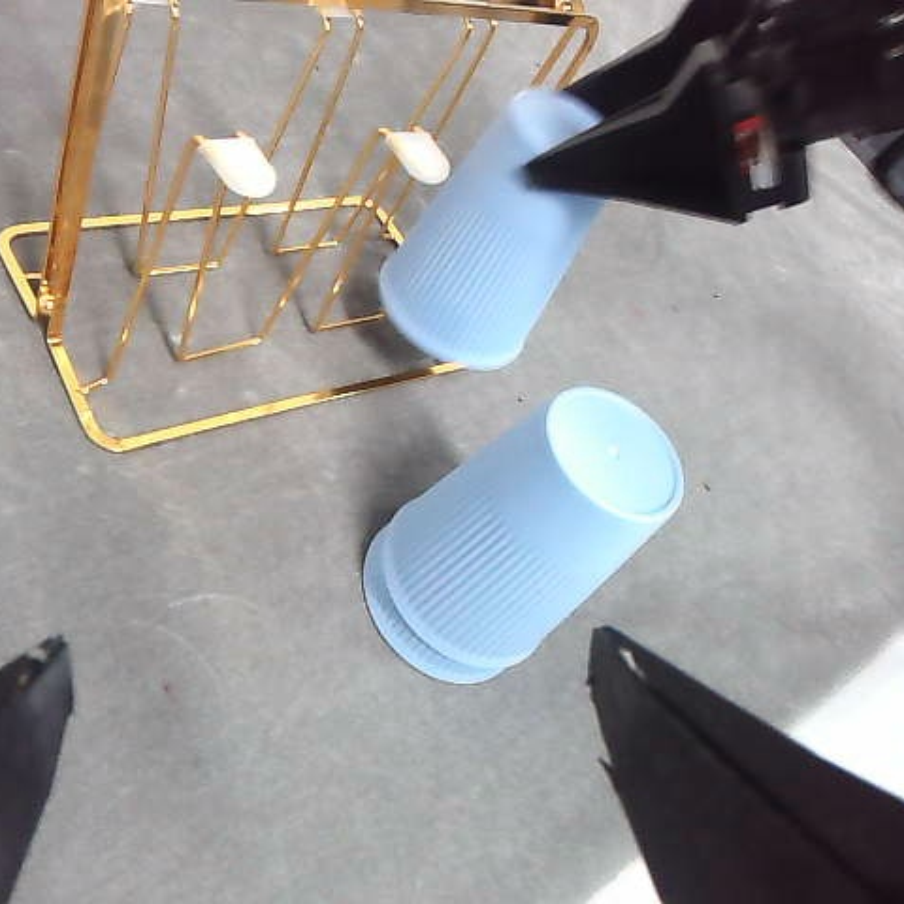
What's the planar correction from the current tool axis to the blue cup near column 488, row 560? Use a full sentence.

The alignment correction needed for the blue cup near column 488, row 560 in the gripper's own frame is 57 millimeters to the right and 78 millimeters down.

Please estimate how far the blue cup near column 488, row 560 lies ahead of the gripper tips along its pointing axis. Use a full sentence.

The gripper's remaining advance to be level with the blue cup near column 488, row 560 is 180 millimeters.

